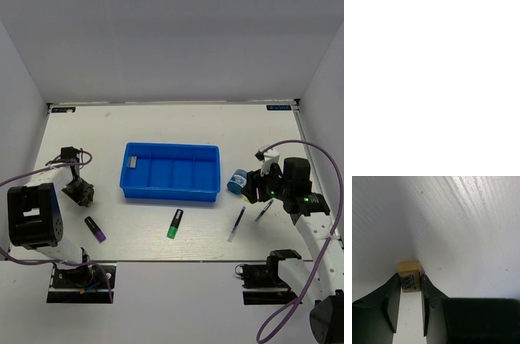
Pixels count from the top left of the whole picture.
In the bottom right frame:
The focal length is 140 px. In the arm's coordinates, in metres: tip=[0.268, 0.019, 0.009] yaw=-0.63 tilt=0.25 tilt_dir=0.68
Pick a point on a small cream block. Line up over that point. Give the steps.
Small cream block: at (409, 267)
Spot straight below the gripper: (411, 276)
Offset right in the picture: about -0.002 m
Offset up in the picture: about 0.018 m
Picture right, in the arm's axes = (cos(yaw), sin(yaw)) = (cos(-0.63), sin(-0.63)) = (0.808, -0.589)
Picture up, in the arm's axes = (-sin(yaw), cos(yaw)) = (0.589, 0.808)
Move = offset right * picture right + offset up * picture up = -0.002 * (0.808, -0.589) + 0.018 * (0.589, 0.808) = (0.009, 0.016) m
New position = tip + move = (0.268, 0.019) + (0.009, 0.016) = (0.277, 0.035) m
Distance to move = sqrt(0.009^2 + 0.016^2) = 0.018 m
Already lined up (within 0.02 m)? 0.018 < 0.02, so yes
